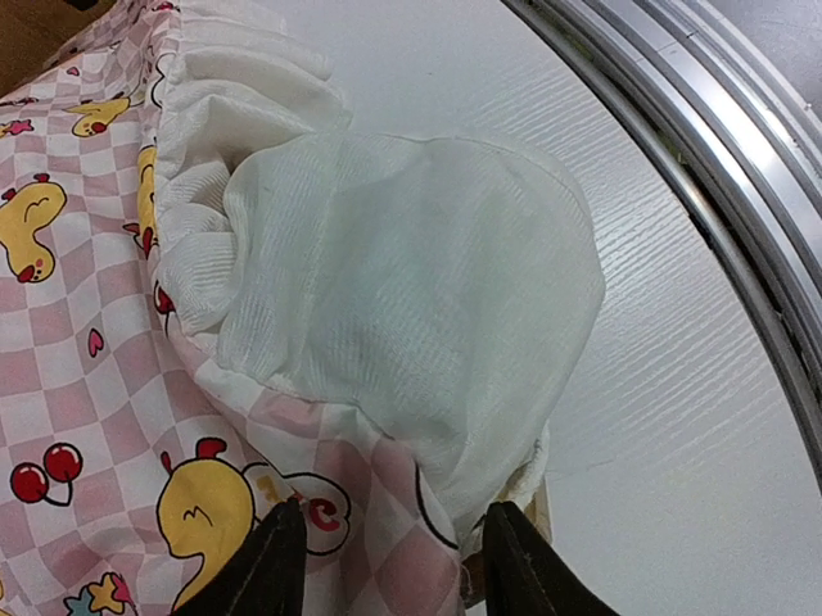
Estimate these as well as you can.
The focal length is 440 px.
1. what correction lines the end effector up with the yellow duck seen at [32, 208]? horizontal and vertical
left by 13.9 centimetres; up by 6.7 centimetres
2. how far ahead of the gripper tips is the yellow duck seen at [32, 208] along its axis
approx. 6.5 centimetres
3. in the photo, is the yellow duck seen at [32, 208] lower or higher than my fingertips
higher
